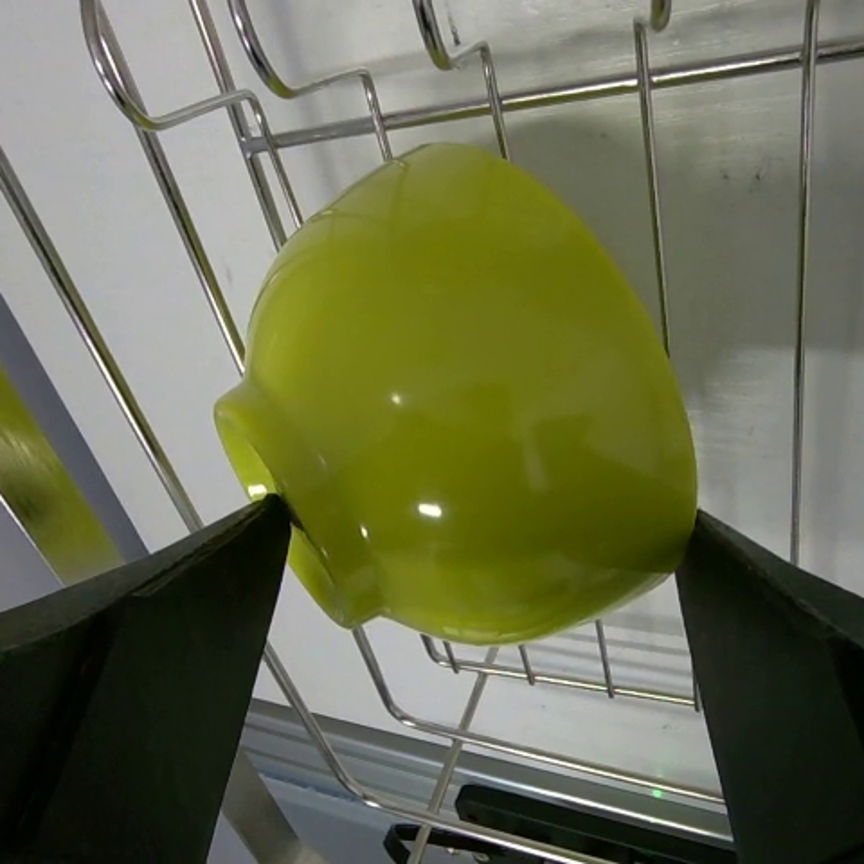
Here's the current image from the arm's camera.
Prompt: tcp to the rack at pixel (x=261, y=143) along the approach axis, how far
Response: 8.7 cm

Prompt: I'm aiming for the rack at pixel (x=261, y=143): left or right from here?
Response: Left

Prompt: Estimate the distance between the camera and the lime-green round bowl at pixel (x=458, y=404).
Response: 11.0 cm

Prompt: How much left-right adjustment before the fingers are lined up with the lime-green round bowl at pixel (x=458, y=404)?
Response: 0.2 cm to the left

